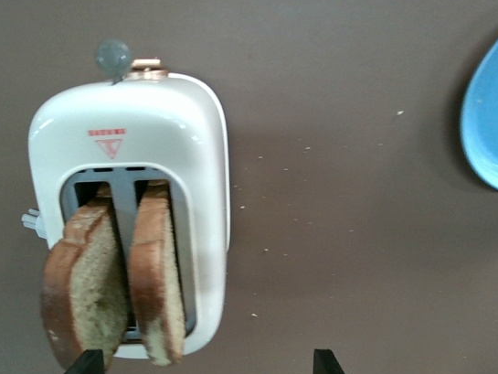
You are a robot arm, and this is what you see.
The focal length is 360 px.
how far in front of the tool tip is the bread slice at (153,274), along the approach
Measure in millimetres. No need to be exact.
35
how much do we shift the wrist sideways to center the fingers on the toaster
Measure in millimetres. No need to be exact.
left: 54
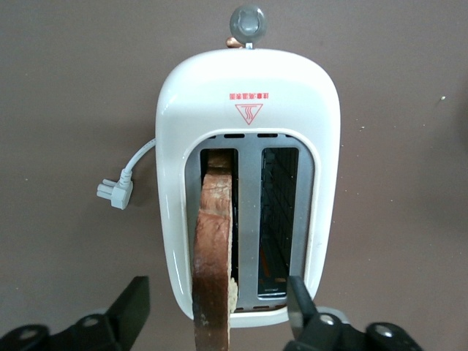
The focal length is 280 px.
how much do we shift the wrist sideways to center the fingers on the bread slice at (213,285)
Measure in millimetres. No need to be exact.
left: 1
